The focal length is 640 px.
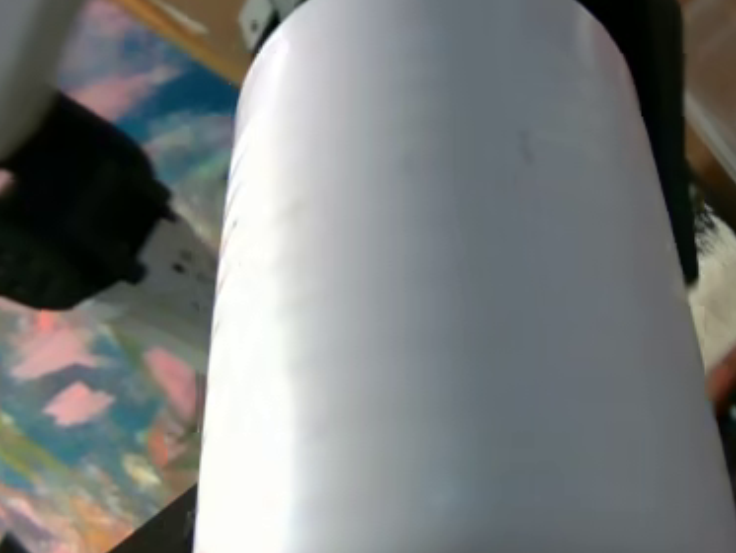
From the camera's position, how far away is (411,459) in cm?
6.1

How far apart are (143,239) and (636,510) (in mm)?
347

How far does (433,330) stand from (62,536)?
175.8 centimetres

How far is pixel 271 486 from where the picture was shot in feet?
0.215

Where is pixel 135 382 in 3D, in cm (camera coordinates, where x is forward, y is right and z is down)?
(128.2, -43.9, 20.2)

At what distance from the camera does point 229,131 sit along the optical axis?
0.979m

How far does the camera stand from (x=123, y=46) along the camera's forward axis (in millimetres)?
913

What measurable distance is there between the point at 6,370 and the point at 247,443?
4.504ft

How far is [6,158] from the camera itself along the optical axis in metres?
0.326

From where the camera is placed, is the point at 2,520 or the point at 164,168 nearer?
the point at 164,168

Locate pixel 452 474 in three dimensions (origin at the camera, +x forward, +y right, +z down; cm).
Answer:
(6.0, 0.8, 1.9)

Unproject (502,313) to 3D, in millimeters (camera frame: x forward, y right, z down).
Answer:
(67, 14, 4)

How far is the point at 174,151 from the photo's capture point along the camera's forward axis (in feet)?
3.240

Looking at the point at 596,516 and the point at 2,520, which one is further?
the point at 2,520

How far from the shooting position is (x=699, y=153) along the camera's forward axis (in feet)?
1.760

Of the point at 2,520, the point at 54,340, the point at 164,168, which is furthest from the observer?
the point at 2,520

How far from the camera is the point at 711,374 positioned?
15.16 inches

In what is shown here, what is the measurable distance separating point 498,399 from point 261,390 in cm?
2.6

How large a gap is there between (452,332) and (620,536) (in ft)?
0.083

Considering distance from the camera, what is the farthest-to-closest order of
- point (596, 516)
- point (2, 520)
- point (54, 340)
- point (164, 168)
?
point (2, 520)
point (54, 340)
point (164, 168)
point (596, 516)

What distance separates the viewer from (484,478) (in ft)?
0.194

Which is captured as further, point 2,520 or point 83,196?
point 2,520

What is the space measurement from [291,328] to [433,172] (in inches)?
0.95
